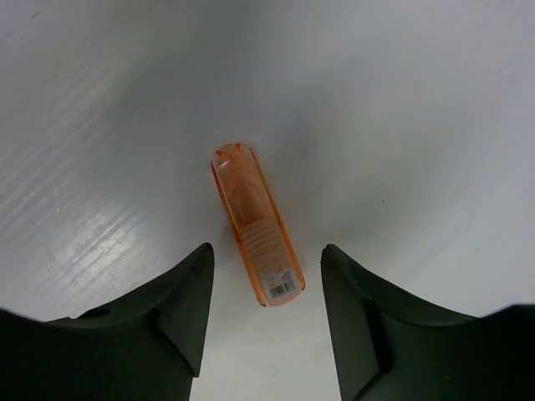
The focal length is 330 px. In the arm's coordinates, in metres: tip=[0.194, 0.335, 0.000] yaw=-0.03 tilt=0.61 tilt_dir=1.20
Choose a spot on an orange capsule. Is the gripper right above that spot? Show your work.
Orange capsule: at (255, 226)
Spot straight below the gripper: (263, 245)
Offset right in the picture ≈ -0.004 m
Offset up in the picture ≈ 0.010 m
Picture right, in the arm's axes = (cos(yaw), sin(yaw)) = (cos(-0.03), sin(-0.03)) = (1.000, -0.030)
Picture up, in the arm's axes = (-sin(yaw), cos(yaw)) = (0.030, 1.000)
Move = offset right × picture right + offset up × picture up = -0.004 × (1.000, -0.030) + 0.010 × (0.030, 1.000) = (-0.004, 0.010) m
Target = tip + move = (0.194, 0.335) + (-0.004, 0.010) = (0.190, 0.345) m
Distance to move = √((-0.004)² + 0.010²) = 0.011 m
Lined up (within 0.02 m)? 0.011 < 0.02, so yes
